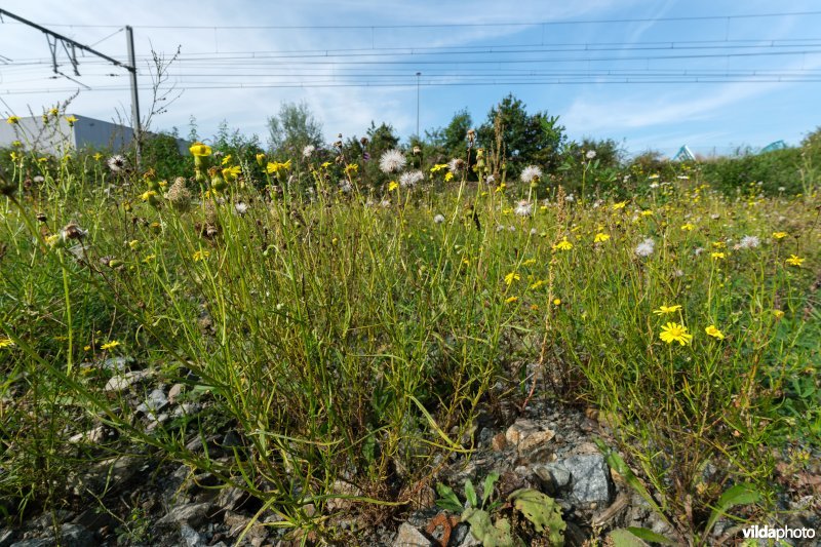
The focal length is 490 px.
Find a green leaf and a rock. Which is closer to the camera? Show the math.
Green leaf: pixel (733, 501), depth: about 40.2 cm
Rock: pixel (187, 514), depth: about 46.0 cm
Depths: 40.2 < 46.0
Closer: green leaf
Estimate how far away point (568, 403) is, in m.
0.581
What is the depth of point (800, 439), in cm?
47.7
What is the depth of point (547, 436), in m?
0.526
